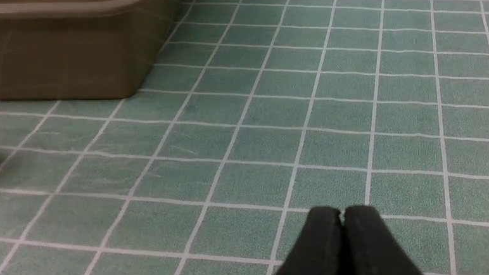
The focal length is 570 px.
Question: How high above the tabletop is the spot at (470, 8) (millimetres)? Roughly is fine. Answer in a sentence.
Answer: Measured up from the tabletop, the spot at (470, 8) is at 0mm.

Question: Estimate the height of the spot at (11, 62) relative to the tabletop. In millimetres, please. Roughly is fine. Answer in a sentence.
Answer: The spot at (11, 62) is 43mm above the tabletop.

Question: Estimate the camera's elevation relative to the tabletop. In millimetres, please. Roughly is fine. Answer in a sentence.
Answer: The camera is 251mm above the tabletop.

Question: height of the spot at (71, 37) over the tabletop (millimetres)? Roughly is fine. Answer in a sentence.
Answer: Relative to the tabletop, the height of the spot at (71, 37) is 66mm.

